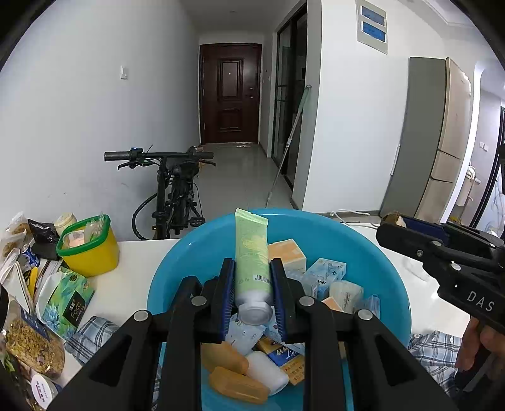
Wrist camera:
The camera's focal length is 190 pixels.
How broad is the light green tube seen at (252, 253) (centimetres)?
2.0 centimetres
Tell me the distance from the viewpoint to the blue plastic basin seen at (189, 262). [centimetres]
27.1 centimetres
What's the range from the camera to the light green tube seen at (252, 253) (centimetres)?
12.3 centimetres
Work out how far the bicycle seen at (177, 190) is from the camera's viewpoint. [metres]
1.216 metres
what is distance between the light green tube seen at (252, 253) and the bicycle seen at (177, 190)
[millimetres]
1215 millimetres
